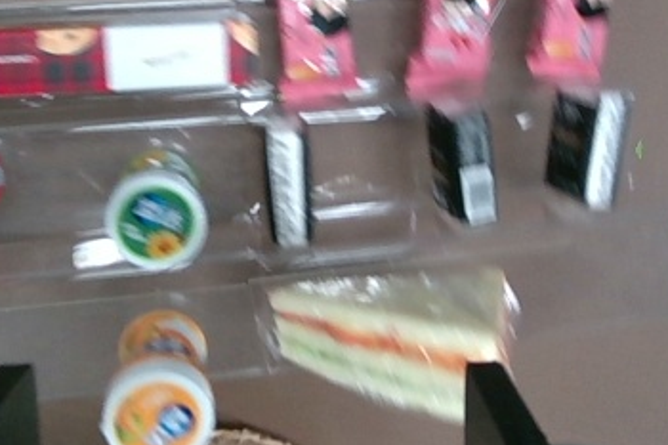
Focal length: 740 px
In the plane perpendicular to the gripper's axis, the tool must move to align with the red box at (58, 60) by 14.4 centimetres to the left and 5.0 centimetres up.
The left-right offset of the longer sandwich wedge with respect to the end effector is 5.6 centimetres to the right.
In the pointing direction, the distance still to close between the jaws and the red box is 30.8 centimetres.
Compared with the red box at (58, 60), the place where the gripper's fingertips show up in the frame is lower.
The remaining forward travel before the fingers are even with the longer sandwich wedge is 23.7 centimetres.
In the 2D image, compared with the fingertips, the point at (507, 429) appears lower.
